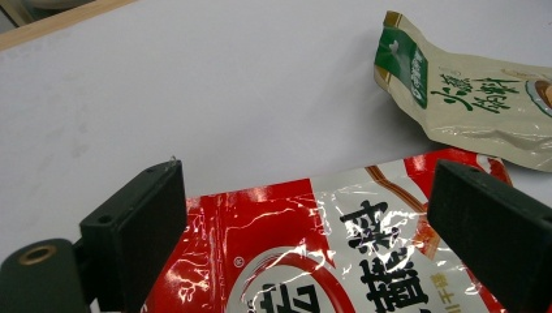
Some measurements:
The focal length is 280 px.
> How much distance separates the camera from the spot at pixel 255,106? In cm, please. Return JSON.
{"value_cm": 22.2}
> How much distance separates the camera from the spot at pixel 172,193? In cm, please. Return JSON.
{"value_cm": 8.6}
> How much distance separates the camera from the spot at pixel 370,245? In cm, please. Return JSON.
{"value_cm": 14.8}
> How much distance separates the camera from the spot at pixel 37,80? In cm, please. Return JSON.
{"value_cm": 25.4}
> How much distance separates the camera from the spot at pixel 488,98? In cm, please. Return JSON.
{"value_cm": 19.8}
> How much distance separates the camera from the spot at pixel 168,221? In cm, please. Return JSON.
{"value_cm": 8.4}
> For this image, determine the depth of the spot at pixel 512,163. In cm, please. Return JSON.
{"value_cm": 17.9}
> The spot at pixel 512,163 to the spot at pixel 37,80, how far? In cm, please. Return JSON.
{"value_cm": 38.3}
